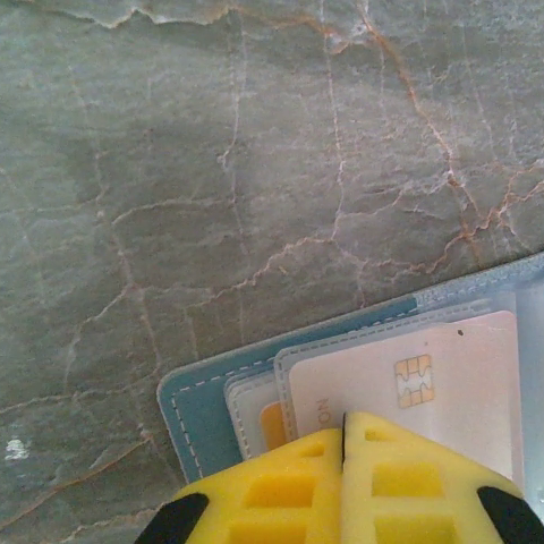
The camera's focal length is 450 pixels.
- gripper to the pale chip card at column 434, row 374 move?? left right up down fwd back
(Unit: metres)
- Shift 0.021 m right, 0.007 m up and 0.013 m forward.
